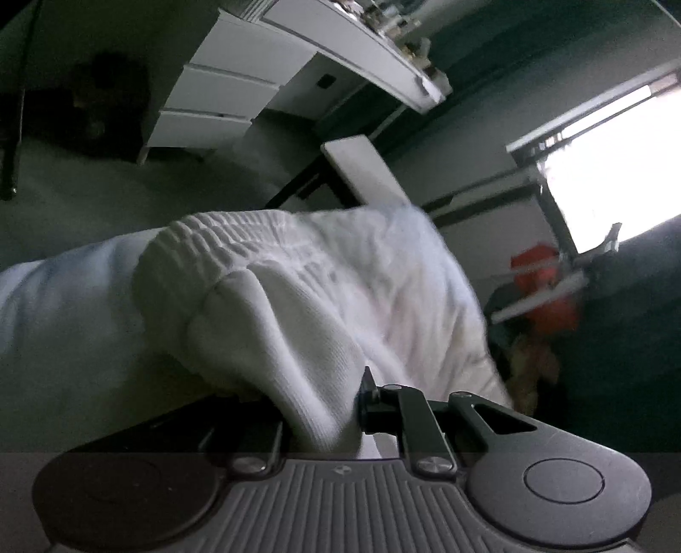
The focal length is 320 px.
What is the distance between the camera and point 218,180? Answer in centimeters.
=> That's 111.3 cm.
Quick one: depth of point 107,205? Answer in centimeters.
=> Point 107,205 sits about 75.7 cm away.
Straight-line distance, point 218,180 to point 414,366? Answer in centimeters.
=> Roughly 107.4 cm in a straight line.
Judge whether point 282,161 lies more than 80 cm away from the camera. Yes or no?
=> yes
